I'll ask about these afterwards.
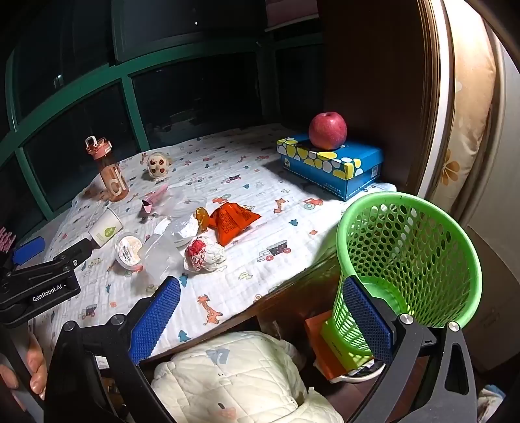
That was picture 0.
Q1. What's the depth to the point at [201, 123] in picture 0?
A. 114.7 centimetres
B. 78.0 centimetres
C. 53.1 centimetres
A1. B

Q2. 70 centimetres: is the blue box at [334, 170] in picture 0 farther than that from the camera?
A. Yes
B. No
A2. B

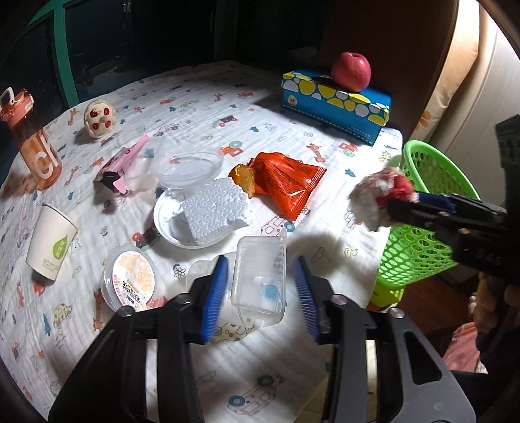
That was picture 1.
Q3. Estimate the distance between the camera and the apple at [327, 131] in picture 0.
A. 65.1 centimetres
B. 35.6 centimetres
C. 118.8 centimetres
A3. B

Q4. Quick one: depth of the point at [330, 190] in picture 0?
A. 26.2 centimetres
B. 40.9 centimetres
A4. B

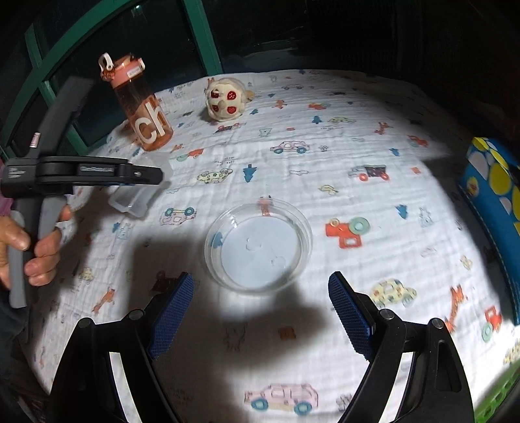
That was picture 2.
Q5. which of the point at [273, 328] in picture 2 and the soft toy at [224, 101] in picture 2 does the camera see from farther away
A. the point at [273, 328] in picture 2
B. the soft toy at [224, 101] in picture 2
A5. B

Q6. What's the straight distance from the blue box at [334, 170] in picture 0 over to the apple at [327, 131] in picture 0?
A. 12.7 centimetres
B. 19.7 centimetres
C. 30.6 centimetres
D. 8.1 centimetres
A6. D

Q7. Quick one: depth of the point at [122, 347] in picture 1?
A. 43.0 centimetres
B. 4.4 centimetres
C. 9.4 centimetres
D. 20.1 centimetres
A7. B

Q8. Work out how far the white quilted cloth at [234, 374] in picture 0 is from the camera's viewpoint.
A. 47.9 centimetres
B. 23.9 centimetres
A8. B

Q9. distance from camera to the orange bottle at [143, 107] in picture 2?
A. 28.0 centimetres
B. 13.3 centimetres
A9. A

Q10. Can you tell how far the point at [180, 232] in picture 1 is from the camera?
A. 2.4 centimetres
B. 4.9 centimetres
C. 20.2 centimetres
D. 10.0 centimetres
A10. C

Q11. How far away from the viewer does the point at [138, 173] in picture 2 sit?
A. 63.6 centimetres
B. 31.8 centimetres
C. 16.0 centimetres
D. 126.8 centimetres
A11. C

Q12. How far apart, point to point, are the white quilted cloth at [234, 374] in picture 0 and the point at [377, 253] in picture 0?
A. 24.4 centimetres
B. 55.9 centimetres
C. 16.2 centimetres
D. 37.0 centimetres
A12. D

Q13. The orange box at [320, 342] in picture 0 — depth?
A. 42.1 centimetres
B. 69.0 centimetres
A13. A

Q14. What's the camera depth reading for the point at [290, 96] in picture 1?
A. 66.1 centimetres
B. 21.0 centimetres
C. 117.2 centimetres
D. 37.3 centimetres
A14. D

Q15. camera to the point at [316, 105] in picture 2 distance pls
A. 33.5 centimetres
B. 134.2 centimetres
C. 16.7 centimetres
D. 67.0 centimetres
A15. A

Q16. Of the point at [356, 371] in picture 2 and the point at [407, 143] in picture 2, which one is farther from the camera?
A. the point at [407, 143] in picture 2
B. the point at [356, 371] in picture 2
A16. A

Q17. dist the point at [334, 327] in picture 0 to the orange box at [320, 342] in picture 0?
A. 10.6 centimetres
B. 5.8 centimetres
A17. A

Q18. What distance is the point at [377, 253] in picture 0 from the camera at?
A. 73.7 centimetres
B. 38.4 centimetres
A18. B

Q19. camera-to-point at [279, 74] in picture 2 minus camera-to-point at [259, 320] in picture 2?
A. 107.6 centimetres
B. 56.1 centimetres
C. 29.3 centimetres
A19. C

